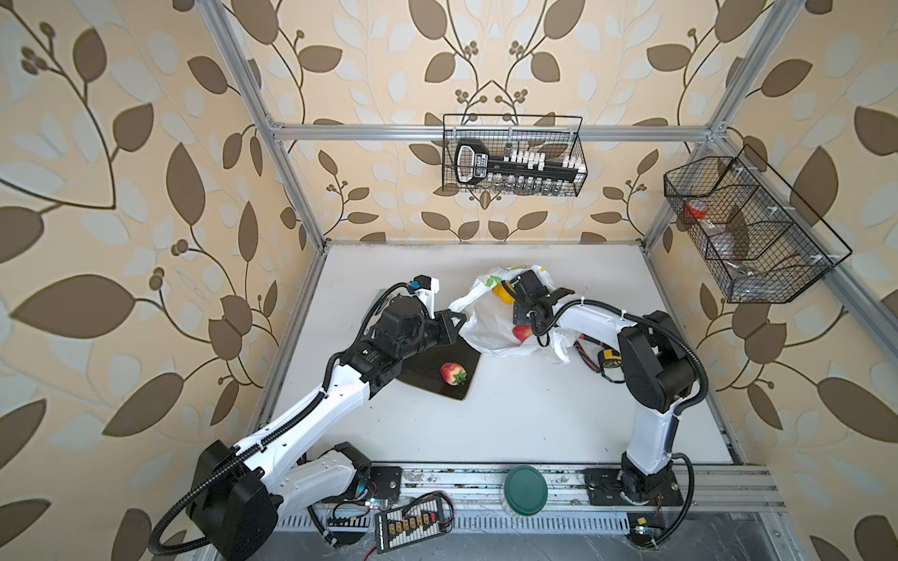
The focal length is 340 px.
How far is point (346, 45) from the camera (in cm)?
79.9
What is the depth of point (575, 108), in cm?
90.2
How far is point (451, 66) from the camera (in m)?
0.828
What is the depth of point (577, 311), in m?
0.643
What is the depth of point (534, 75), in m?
0.843
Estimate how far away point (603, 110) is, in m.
0.903
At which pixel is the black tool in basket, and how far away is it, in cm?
(473, 164), 86.2 cm
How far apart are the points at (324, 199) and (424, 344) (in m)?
0.729
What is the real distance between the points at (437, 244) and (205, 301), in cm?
69.5
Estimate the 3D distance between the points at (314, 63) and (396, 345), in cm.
72.2
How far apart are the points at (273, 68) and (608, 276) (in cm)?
111.4
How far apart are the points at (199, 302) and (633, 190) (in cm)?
120.4
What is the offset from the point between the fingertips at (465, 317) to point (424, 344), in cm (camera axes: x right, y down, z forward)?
-7.9, 3.7, -11.6
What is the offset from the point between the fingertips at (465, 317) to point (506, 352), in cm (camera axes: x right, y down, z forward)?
10.4, 10.0, 10.1
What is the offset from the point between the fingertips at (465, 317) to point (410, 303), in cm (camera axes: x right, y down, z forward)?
-9.6, -4.4, -17.1
